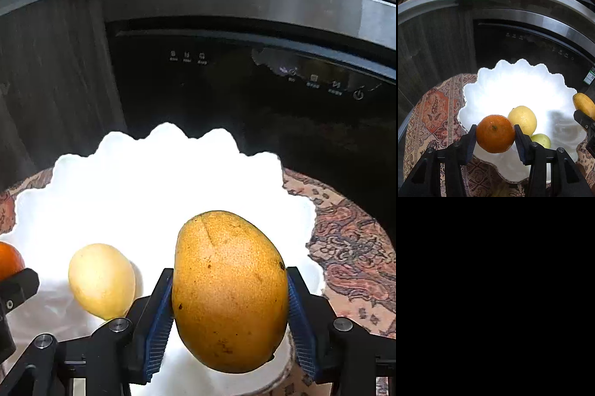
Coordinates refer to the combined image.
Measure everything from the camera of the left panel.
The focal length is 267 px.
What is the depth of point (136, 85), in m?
0.451
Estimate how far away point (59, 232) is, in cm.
23.6
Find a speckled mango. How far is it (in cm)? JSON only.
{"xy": [230, 291], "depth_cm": 8.9}
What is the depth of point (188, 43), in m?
0.333
